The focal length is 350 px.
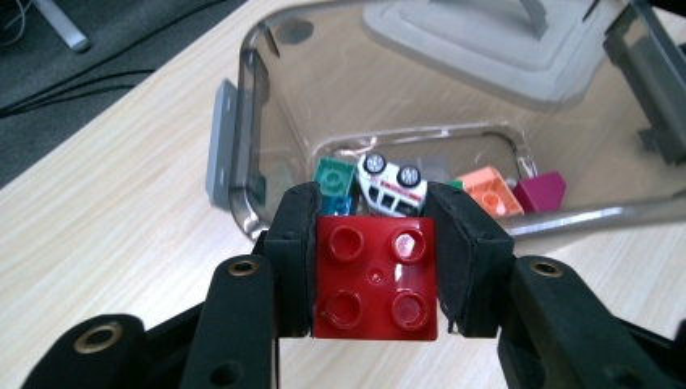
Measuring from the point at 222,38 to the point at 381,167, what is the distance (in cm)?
27.9

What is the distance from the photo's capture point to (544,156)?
1.006 ft

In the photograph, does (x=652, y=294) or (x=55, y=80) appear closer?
(x=652, y=294)

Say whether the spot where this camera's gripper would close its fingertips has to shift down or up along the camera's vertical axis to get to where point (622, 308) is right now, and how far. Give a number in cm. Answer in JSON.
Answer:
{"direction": "down", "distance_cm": 7.5}

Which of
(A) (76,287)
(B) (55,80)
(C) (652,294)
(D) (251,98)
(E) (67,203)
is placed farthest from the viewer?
(B) (55,80)

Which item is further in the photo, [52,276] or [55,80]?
[55,80]

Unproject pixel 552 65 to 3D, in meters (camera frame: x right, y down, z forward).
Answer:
(0.173, -0.106, 0.287)

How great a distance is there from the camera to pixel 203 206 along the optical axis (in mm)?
317

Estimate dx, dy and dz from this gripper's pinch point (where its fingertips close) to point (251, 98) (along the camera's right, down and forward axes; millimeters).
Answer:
(-62, -63, 87)

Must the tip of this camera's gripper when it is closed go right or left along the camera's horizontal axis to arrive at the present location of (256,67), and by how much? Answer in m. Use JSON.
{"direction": "left", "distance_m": 0.061}

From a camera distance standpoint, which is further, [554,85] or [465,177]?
[554,85]

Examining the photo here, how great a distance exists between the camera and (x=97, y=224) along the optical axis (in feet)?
1.05

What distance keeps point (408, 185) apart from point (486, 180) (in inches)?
2.58

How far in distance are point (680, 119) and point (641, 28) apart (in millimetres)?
59

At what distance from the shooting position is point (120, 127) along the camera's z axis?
0.37m

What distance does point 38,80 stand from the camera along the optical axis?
1.31m

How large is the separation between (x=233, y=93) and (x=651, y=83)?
247 millimetres

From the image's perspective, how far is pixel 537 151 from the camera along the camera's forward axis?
30.9cm

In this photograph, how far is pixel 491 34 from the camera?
255mm

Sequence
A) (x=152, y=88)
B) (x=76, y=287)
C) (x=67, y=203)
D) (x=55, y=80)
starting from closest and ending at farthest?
(x=76, y=287) → (x=67, y=203) → (x=152, y=88) → (x=55, y=80)

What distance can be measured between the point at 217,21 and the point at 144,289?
1364mm

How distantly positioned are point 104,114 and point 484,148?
39.2 centimetres

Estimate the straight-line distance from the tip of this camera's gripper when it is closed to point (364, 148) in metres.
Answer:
0.22

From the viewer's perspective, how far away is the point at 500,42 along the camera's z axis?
265 mm

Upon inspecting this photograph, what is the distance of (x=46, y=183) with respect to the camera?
0.34 m

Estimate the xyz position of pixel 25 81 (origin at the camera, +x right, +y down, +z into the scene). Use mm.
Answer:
(-1199, -426, 1317)

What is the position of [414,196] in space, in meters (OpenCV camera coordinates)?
(0.052, 0.002, 0.255)
